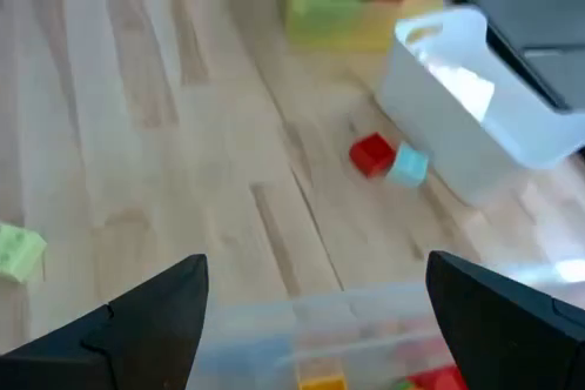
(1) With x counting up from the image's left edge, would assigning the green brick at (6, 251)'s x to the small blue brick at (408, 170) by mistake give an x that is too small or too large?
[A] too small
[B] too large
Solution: [A] too small
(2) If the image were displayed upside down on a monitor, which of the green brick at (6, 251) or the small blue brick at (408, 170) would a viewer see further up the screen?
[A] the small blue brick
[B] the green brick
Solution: [B] the green brick
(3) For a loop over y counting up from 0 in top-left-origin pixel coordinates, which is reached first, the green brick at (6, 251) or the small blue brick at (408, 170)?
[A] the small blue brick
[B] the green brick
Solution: [A] the small blue brick
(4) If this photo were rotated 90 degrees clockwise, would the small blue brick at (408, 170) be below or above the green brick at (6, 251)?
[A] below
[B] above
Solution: [A] below
